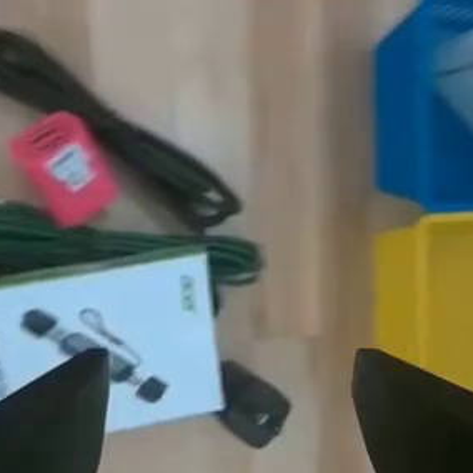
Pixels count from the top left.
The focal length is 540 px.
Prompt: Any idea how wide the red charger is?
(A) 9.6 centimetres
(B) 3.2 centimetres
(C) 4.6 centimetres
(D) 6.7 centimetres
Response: (B)

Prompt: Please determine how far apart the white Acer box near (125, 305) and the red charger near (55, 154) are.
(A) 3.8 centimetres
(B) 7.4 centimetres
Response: (B)

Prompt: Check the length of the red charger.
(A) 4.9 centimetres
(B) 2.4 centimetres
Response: (A)

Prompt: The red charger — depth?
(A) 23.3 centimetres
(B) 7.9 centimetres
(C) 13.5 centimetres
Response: (A)

